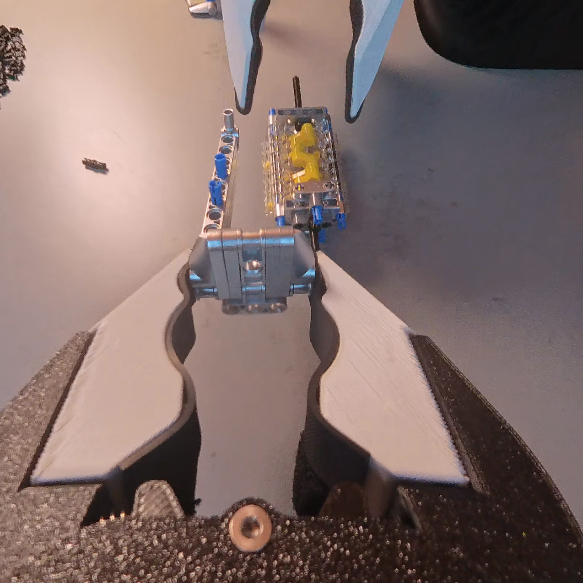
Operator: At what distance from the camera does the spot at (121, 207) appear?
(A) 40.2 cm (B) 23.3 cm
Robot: B
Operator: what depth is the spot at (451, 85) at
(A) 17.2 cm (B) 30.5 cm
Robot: B
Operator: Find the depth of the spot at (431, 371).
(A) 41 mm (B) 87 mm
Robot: B
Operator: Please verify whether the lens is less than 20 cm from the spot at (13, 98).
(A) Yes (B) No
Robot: B
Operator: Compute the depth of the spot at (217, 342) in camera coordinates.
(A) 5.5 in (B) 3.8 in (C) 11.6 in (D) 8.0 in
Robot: D
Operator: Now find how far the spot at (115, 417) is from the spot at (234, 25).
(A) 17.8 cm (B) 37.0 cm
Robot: A
